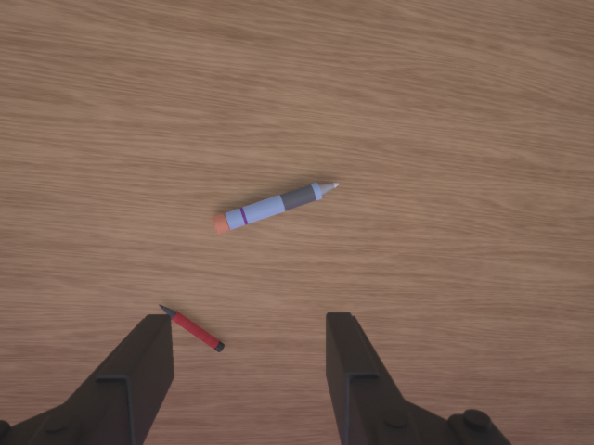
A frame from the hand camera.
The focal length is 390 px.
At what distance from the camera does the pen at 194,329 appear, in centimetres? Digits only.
41.0
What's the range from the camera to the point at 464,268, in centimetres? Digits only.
47.6
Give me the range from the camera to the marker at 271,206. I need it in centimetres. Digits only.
38.8
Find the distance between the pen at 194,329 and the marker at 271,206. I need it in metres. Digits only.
0.155
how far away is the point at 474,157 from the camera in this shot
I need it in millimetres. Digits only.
443
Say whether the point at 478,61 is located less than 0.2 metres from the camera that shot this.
no
